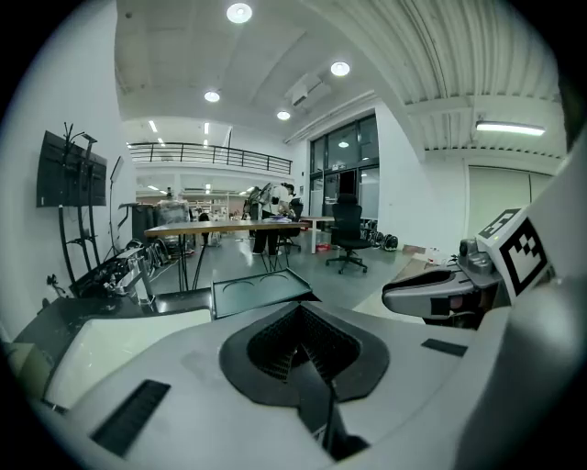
Q1. So how far is the office chair at pixel (348,231) from point (369,253)?
a. 85 centimetres
b. 121 centimetres
c. 172 centimetres
A1. b

Q2. Point (222,126): more than 300 centimetres from the lens or not?
a. No
b. Yes
A2. b

Q3. Relative to point (205,257), how far back does point (202,139) sit?
a. 297 centimetres
b. 160 centimetres
A3. a

Q4. Distance, point (301,185) to point (222,126)?
a. 476 centimetres
b. 733 centimetres
c. 310 centimetres
A4. a

